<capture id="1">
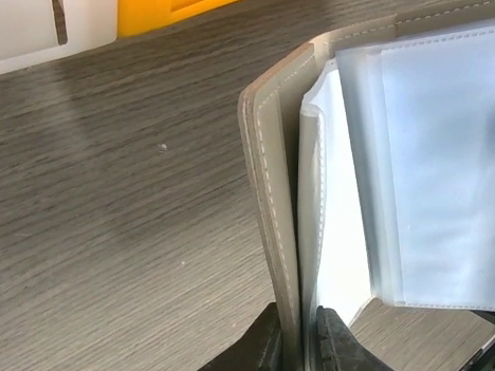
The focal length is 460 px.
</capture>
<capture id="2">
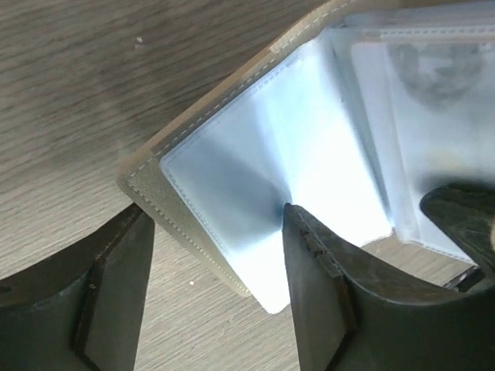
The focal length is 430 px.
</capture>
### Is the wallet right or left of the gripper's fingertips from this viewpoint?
Right.

